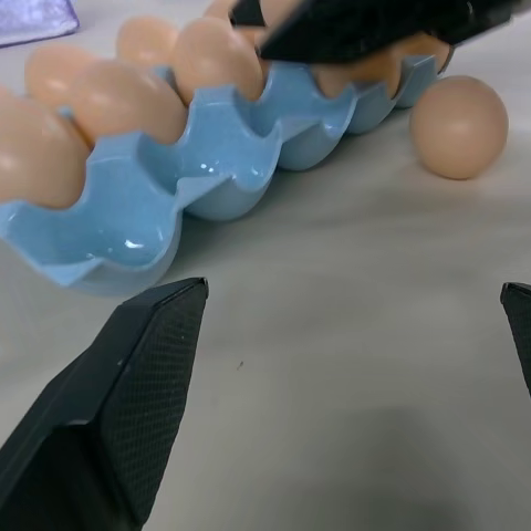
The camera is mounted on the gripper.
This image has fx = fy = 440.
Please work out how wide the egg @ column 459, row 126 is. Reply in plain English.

A grasp on the egg @ column 459, row 126 requires a jaw opening of about 4.2 centimetres.

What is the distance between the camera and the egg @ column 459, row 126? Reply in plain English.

The range from the camera to the egg @ column 459, row 126 is 18.3 centimetres.

